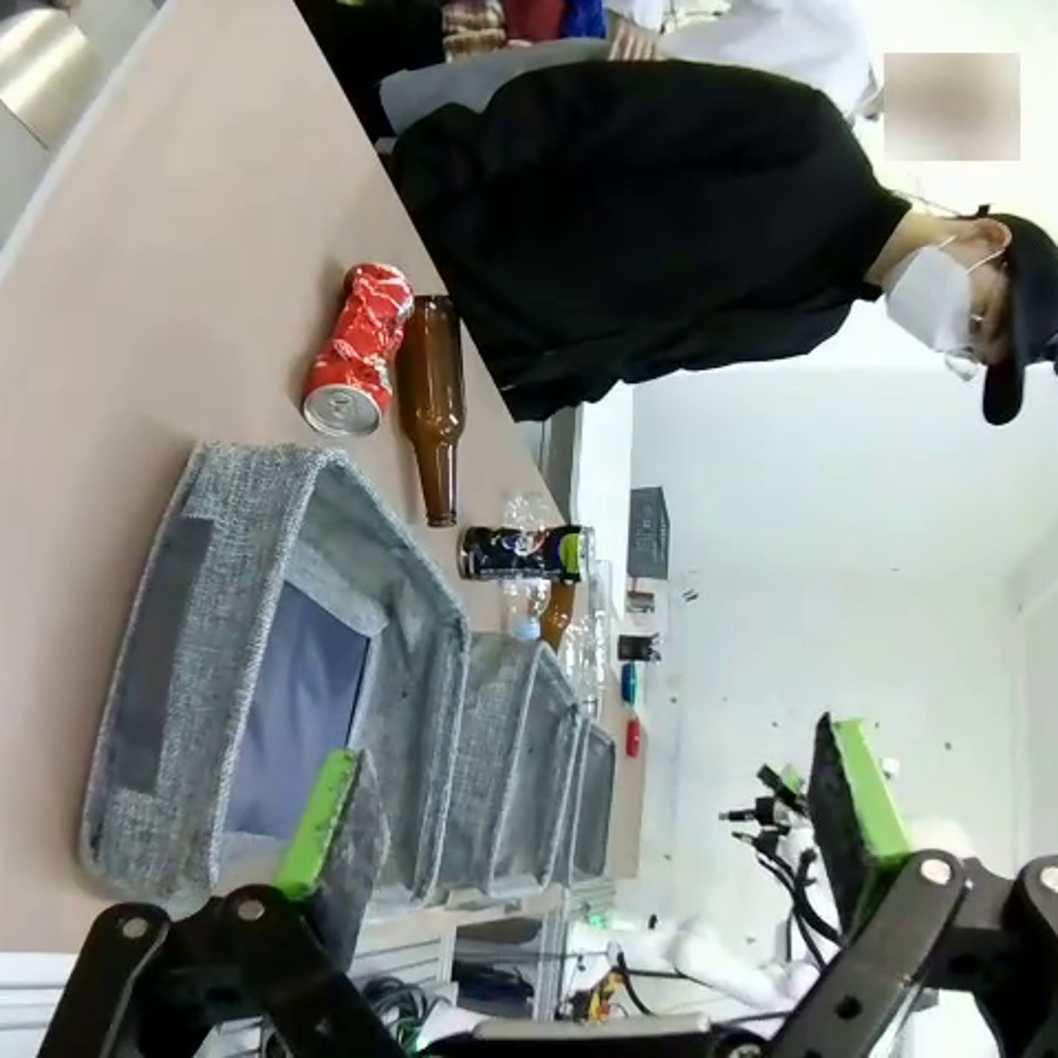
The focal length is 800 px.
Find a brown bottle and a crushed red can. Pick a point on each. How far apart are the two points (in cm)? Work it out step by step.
Brown bottle: pixel (433, 358), depth ≈ 63.6 cm
Crushed red can: pixel (349, 380), depth ≈ 50.3 cm
Gap in the image plane ≈ 6.8 cm
Depth gap = 63.6 − 50.3 = 13.3 cm
Distance = √(gap in the image plane² + depth gap²) = √(6.8² + 13.3²) = 14.9 cm
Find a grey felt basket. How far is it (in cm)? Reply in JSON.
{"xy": [261, 519], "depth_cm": 35.3}
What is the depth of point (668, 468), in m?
3.494
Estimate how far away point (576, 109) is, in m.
0.762
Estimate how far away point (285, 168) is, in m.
0.485
